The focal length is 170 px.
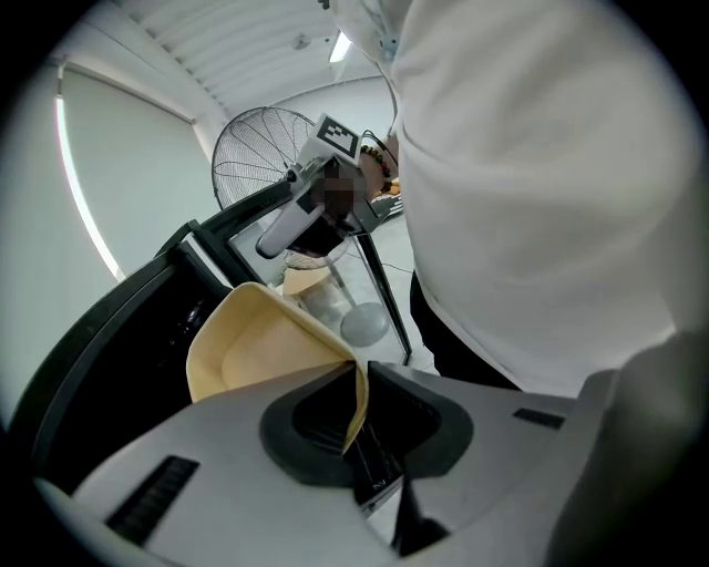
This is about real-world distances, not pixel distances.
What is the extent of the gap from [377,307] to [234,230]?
1.759ft

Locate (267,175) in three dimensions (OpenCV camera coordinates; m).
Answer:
(-0.371, -0.444, 0.579)

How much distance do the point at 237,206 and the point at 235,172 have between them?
496mm

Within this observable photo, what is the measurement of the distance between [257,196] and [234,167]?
48.4cm

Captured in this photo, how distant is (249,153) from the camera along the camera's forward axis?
500 millimetres

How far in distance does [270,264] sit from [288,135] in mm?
678

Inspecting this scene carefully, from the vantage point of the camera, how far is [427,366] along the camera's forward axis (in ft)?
2.914

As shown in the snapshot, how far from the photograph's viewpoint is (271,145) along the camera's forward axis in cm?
54.5

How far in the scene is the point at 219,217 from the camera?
200 mm

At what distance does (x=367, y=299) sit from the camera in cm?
59.7

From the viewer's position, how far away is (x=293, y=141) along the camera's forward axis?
0.590 meters

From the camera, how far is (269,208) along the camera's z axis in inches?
10.87

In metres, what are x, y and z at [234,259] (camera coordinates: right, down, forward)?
(-0.189, -0.034, 0.224)

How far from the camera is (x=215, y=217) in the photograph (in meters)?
0.195
